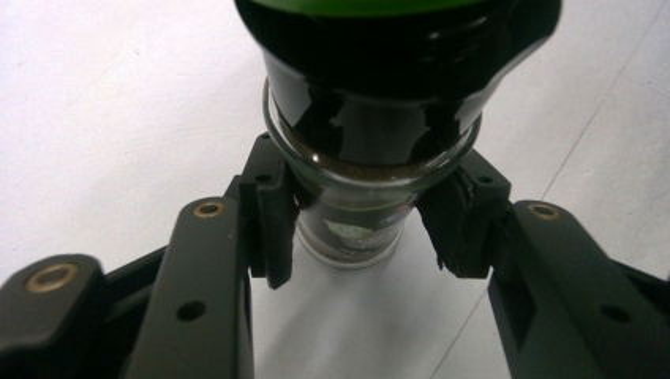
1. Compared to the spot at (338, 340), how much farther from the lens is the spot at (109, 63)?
My estimate is 48 millimeters.
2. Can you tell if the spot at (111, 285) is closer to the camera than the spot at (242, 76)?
Yes.
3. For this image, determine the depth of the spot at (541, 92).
Its depth is about 167 millimeters.
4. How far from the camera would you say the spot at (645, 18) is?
190 millimeters, roughly.
